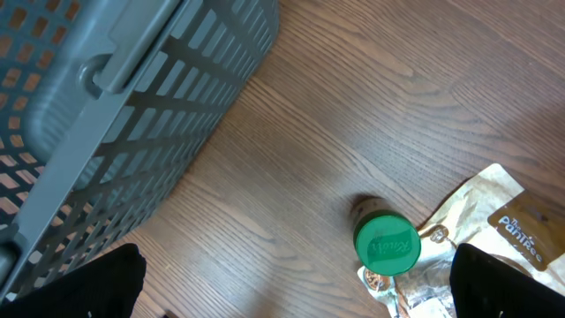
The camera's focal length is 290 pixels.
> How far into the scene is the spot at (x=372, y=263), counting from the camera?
0.30 m.
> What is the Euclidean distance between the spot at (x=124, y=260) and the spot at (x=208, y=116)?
My estimate is 0.23 m.
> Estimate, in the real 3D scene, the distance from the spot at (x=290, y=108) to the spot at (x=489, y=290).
I get 0.33 m.
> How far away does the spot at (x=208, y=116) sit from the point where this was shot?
Its depth is about 0.30 m.
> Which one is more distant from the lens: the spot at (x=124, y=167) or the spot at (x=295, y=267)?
My answer is the spot at (x=295, y=267).
